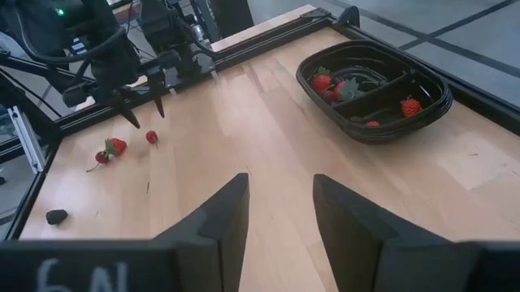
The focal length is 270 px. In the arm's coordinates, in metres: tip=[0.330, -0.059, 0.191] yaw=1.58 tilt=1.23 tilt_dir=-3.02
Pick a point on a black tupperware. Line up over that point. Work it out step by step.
Black tupperware: pixel (394, 79)
Where the gripper would land: below the picture
Offset right in the picture ≈ 0.150 m
Offset up in the picture ≈ 0.287 m
Picture right, in the arm's axes = (cos(yaw), sin(yaw)) = (cos(1.58), sin(1.58)) = (-0.009, 1.000)
Picture up, in the arm's axes = (-sin(yaw), cos(yaw)) = (-1.000, -0.009)
Move = offset right × picture right + offset up × picture up = 0.150 × (-0.009, 1.000) + 0.287 × (-1.000, -0.009) = (-0.288, 0.147) m
New position = tip + move = (0.330, -0.059) + (-0.288, 0.147) = (0.042, 0.088) m
Distance to move = √((-0.288)² + 0.147²) = 0.323 m
Lined up before the move (within 0.02 m)? 0.323 ≥ 0.02, so no
